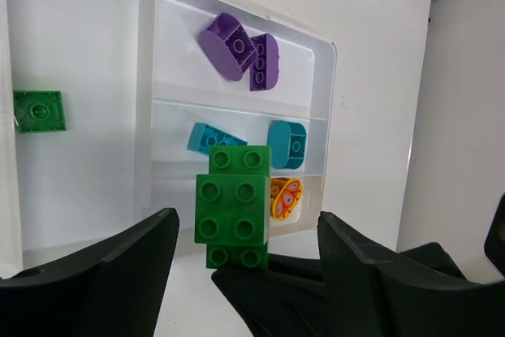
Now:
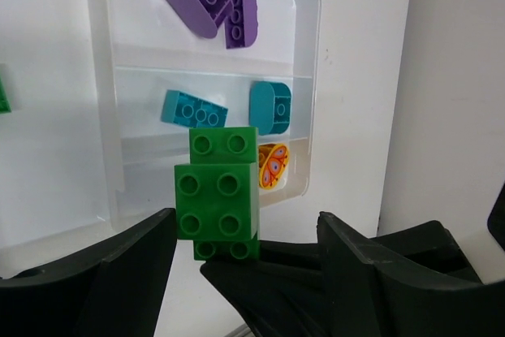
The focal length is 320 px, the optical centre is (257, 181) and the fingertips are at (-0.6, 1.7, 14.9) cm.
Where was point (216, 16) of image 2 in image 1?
[242, 63]
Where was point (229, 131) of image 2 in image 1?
[246, 148]
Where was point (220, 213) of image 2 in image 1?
[236, 218]
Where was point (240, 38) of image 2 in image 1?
[262, 82]
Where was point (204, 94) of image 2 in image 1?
[227, 128]
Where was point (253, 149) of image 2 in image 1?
[267, 166]
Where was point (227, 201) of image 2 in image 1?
[243, 207]
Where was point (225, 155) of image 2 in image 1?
[241, 169]
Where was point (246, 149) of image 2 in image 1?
[260, 165]
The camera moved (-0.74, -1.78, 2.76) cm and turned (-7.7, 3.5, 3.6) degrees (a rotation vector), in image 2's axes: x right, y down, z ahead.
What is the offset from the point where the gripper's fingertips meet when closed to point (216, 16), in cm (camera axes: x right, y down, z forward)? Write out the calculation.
Same point in image 1: (242, 63)
Lens distortion: small
With the camera's turn undone = (242, 63) rotated by (7.7, -3.5, -3.6) degrees = (211, 12)
Shift in x = 211 - 216 = -5 px, too small to triangulate
Depth ~ 28.5 cm
Right of the camera = (x - centre x) * depth / focal length = (216 - 257) * 28.5 / 320 = -3.7 cm
Down from the camera = (y - centre y) * depth / focal length = (16 - 181) * 28.5 / 320 = -14.7 cm
From the fingertips = (right, down, depth) - fingertips = (-3.7, -14.7, 28.5) - (-0.6, 1.7, 14.9) = (-3.1, -16.4, 13.6) cm
Is that point where the fingertips would close? no
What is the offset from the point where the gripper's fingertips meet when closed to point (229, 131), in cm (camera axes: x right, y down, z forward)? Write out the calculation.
Same point in image 1: (246, 148)
Lens distortion: small
With the camera's turn undone = (246, 148) rotated by (7.7, -3.5, -3.6) degrees = (222, 105)
Shift in y = 105 - 131 = -26 px
Pixels from centre = 105 - 181 = -76 px
Depth = (focal length * move down - pixels from centre * move ahead) / shift = (320 * (-1.78) - (-76) * 2.76) / (-26) = (-569.6 - (-209.76)) / (-26) = -359.84 / (-26) = 13.8 cm
Right of the camera = (x - centre x) * depth / focal length = (229 - 257) * 13.8 / 320 = -1.2 cm
Down from the camera = (y - centre y) * depth / focal length = (131 - 181) * 13.8 / 320 = -2.2 cm
From the fingertips = (right, down, depth) - fingertips = (-1.2, -2.2, 13.8) - (-0.6, 1.7, 14.9) = (-0.6, -3.9, -1.1) cm
Is that point where the fingertips would close? no
